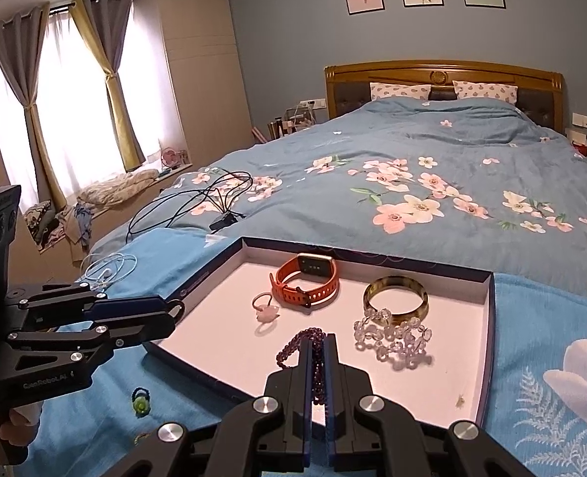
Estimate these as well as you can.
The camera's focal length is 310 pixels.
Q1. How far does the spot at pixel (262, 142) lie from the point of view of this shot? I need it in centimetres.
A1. It's about 292 cm away.

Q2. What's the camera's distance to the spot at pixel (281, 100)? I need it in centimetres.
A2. Approximately 265 cm.

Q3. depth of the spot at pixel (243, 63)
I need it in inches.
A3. 104 in.

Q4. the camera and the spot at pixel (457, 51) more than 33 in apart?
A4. yes

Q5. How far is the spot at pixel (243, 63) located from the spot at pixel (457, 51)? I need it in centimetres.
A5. Estimated: 196 cm.

